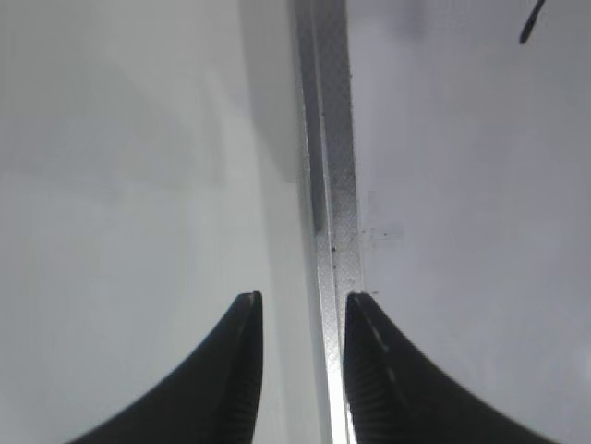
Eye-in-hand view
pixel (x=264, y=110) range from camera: 0.154 metres
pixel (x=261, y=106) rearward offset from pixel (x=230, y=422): 0.085 metres
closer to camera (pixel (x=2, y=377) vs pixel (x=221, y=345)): pixel (x=221, y=345)
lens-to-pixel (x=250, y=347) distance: 0.093 metres
